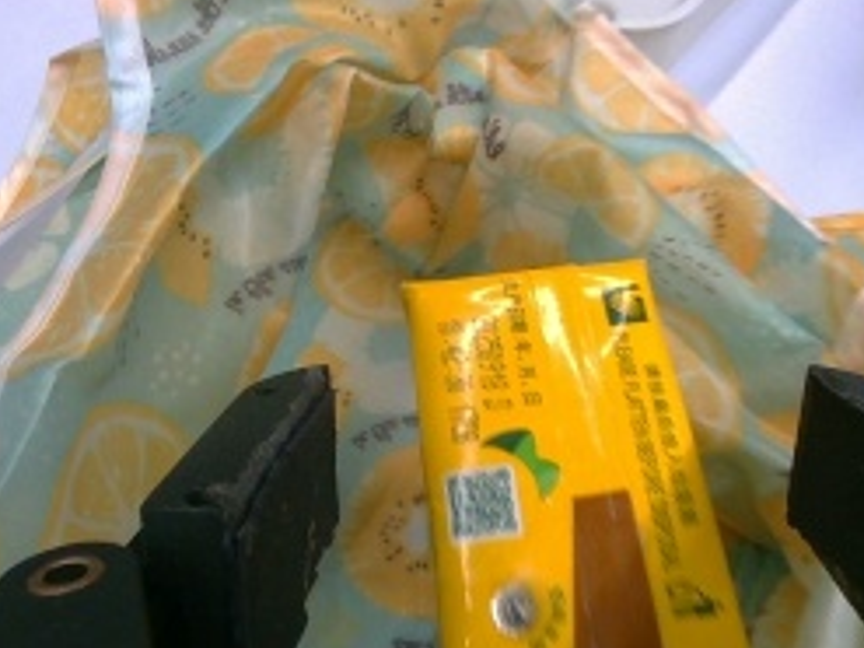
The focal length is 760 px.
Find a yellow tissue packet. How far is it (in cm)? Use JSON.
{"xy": [564, 478], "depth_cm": 12.3}
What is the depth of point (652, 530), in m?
0.120
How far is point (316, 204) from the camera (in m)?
0.169
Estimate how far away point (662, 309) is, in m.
0.175
